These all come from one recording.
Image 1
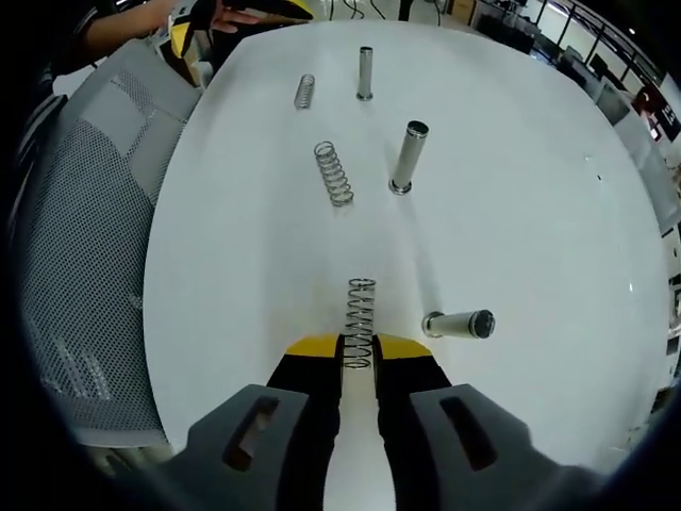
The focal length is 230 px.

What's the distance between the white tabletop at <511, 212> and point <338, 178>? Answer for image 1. ~150 mm
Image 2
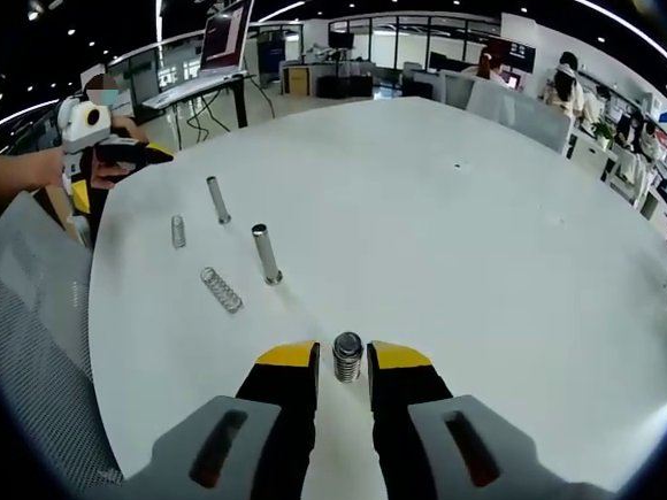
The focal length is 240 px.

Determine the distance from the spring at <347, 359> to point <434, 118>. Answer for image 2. ~858 mm
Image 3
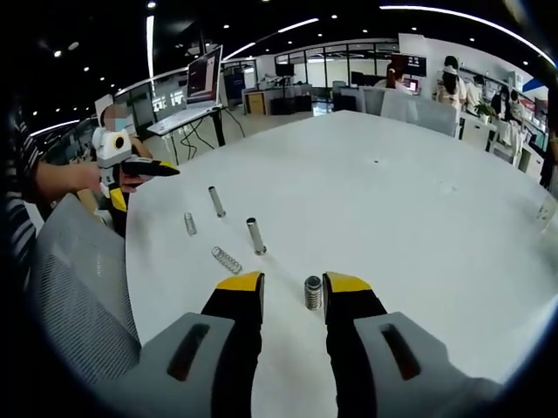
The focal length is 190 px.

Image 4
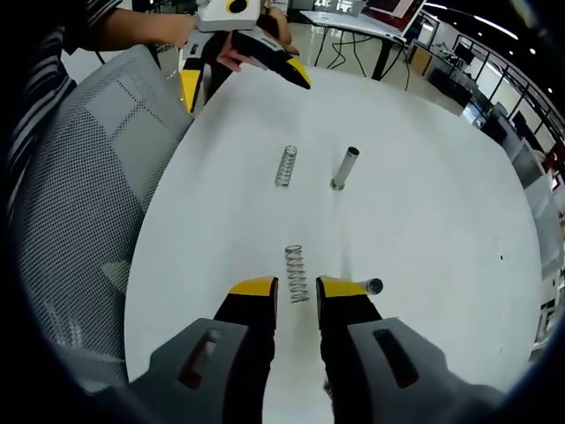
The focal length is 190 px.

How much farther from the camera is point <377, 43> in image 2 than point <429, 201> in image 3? 3526 mm
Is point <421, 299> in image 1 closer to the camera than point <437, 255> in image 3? Yes
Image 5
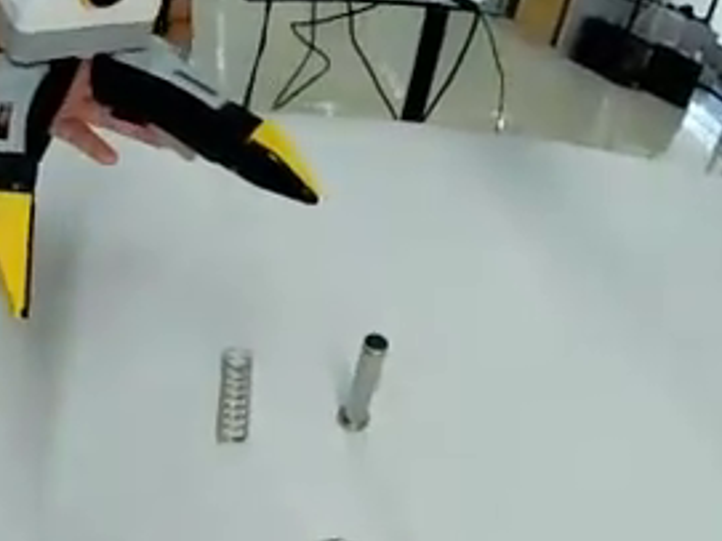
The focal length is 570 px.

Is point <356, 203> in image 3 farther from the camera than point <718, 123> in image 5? No
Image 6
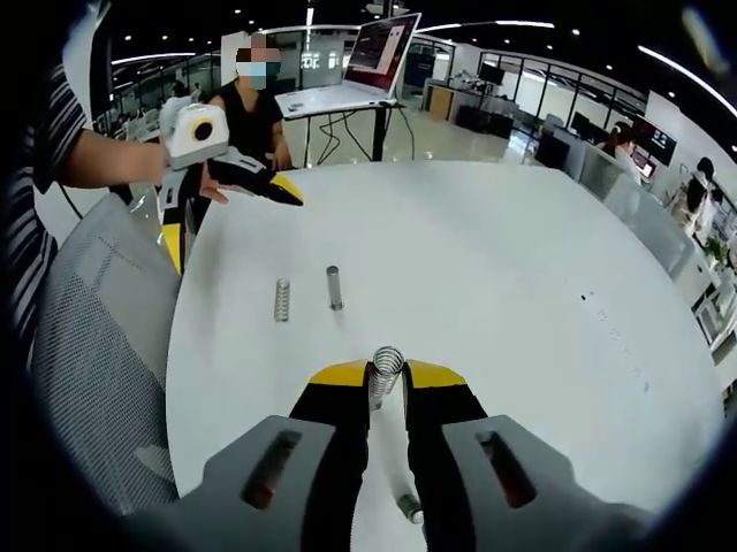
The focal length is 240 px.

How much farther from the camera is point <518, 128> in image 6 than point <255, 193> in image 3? 3433 mm
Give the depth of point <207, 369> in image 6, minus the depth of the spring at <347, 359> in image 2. 84 mm
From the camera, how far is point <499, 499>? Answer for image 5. ~273 mm
